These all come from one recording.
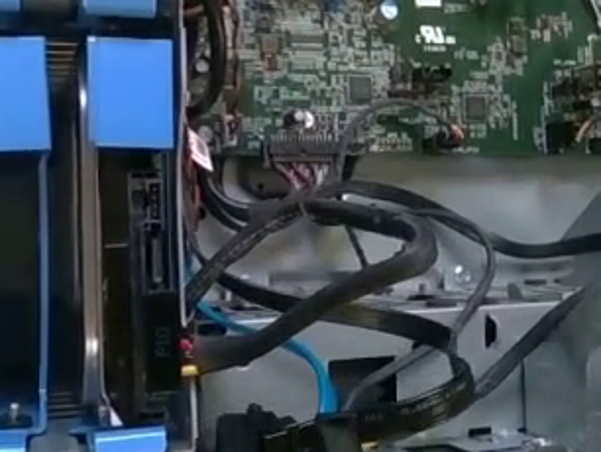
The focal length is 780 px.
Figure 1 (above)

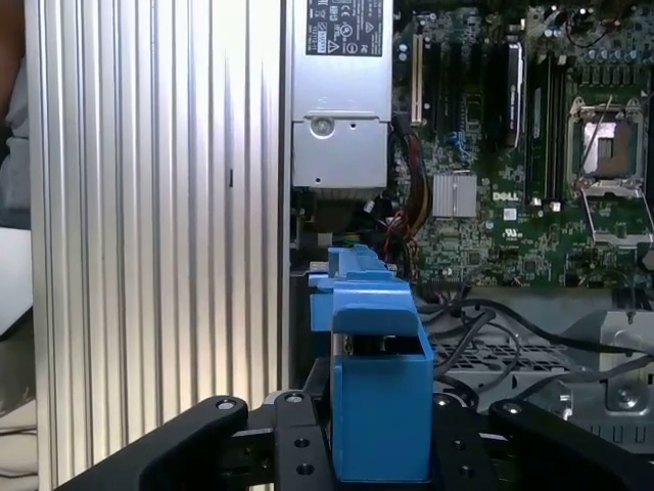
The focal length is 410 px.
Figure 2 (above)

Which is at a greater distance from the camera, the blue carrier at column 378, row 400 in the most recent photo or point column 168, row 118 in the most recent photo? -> Point column 168, row 118 in the most recent photo.
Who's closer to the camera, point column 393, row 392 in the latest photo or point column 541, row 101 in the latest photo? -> Point column 393, row 392 in the latest photo.
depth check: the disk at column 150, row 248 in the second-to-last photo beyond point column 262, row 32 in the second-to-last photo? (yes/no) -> No.
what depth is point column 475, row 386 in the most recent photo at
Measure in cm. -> Approximately 34.0 centimetres.
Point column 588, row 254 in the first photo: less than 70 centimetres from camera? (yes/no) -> Yes.
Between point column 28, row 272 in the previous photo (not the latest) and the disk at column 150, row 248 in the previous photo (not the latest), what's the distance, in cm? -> Approximately 14.5 centimetres.
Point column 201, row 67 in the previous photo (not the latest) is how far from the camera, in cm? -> Approximately 28.3 centimetres.
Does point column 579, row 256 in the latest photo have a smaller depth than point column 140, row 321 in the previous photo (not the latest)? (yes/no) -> No.
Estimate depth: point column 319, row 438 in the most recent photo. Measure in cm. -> Approximately 9.1 centimetres.
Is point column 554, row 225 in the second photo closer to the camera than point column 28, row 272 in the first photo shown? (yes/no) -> No.
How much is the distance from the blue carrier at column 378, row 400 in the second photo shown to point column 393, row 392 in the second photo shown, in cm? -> Approximately 0.4 centimetres.
